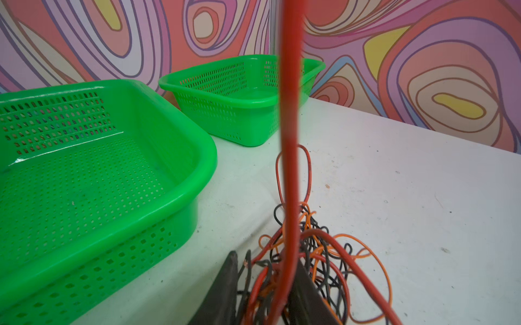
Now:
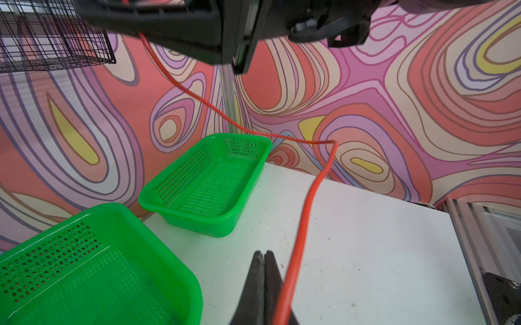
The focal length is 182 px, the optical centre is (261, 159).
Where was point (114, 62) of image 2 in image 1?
out of view
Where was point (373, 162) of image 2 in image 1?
[472, 101]
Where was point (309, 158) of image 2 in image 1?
[368, 97]
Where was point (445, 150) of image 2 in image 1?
out of view
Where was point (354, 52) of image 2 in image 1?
out of view
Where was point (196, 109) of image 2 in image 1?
[238, 13]
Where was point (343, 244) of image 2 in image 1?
[421, 181]
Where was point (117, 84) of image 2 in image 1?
out of view
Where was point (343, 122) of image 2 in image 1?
[438, 34]
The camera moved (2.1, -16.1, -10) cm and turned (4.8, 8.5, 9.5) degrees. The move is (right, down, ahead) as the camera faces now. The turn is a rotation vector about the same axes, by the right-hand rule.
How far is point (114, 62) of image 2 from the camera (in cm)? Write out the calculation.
Same point in image 1: out of view, so can't triangulate
Depth ≈ 26.4 cm
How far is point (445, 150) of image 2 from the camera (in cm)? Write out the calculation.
Same point in image 1: out of view, so can't triangulate
Depth ≈ 45.9 cm
